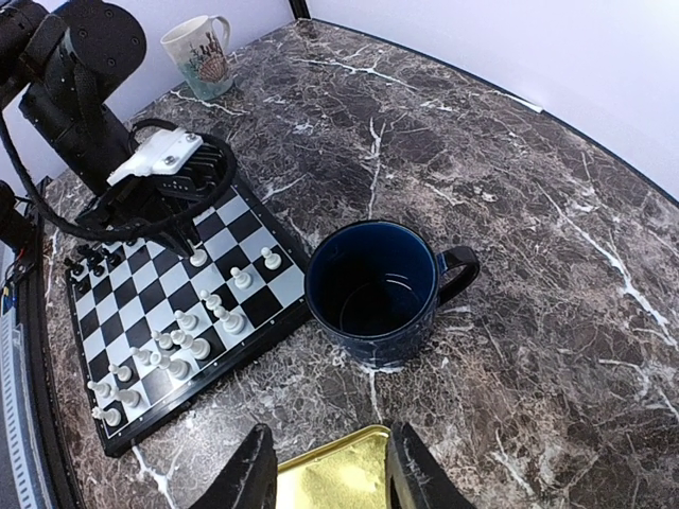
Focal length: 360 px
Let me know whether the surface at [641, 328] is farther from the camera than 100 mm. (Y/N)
Y
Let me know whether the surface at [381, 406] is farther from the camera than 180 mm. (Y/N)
Y
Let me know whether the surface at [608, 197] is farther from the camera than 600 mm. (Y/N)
N
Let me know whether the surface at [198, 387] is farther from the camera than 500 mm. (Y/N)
N
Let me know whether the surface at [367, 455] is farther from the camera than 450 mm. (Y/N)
N
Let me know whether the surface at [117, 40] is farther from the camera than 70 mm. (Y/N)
Y
